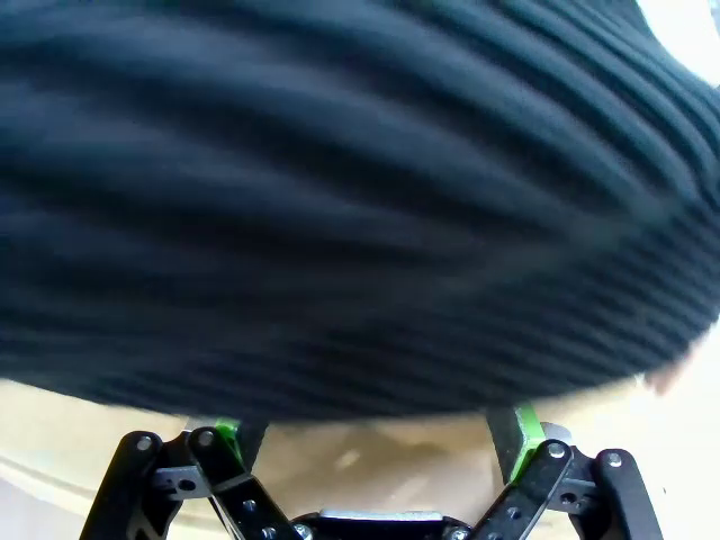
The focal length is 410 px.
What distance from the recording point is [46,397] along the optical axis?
0.776 ft

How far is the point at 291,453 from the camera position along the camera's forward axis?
0.227m

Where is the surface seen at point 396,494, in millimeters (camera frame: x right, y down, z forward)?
(21, 127, 214)

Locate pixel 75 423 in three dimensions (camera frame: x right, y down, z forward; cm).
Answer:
(-20.4, 10.6, 22.8)

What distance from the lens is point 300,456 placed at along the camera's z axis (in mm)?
226

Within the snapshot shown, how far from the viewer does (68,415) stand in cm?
23.1

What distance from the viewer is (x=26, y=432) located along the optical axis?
216 mm

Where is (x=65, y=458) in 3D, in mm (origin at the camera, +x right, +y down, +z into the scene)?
(-206, 127, 211)

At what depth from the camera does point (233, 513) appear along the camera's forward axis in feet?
0.279

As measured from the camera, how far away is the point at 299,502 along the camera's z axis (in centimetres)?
20.9

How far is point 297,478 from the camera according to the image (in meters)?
0.218

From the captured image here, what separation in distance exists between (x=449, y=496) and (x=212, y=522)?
0.453 feet

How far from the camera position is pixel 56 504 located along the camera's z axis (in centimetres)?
18.7
